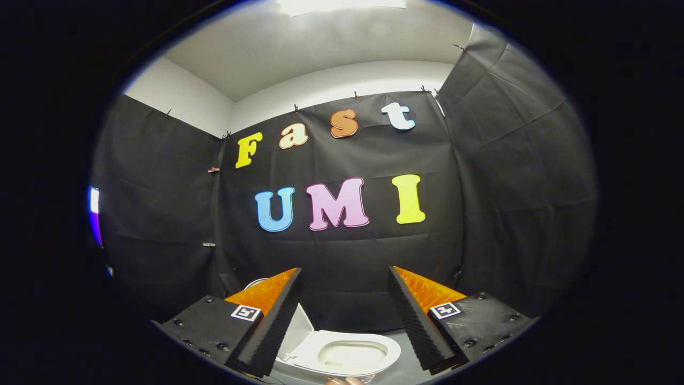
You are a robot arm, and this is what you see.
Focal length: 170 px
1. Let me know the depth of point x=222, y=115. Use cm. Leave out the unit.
197
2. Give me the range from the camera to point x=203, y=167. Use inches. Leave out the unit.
45
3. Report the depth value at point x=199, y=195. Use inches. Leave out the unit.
42
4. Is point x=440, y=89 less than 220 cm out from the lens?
yep
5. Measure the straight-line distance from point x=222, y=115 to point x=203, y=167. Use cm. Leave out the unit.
166
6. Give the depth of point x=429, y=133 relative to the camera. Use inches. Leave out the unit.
36
